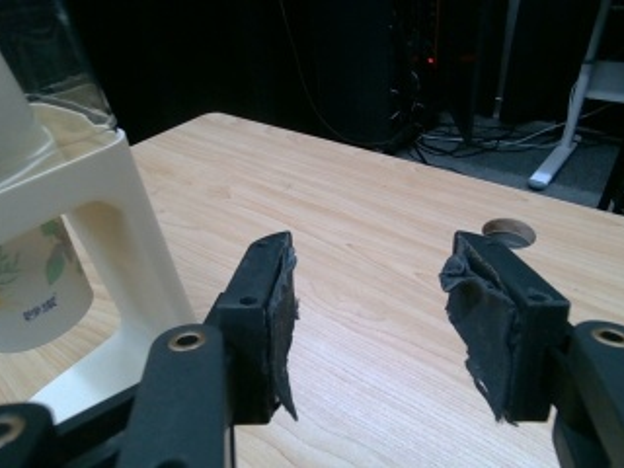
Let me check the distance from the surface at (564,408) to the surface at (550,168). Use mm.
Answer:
Roughly 1862 millimeters.
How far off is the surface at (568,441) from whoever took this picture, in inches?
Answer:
I'd say 2.5 inches.
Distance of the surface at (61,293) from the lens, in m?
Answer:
0.214 meters from the camera.
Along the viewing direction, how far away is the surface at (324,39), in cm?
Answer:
Somewhere near 154.0 centimeters.
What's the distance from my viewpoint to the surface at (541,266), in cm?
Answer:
Somewhere near 36.2 centimeters.
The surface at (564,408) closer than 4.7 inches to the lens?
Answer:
yes
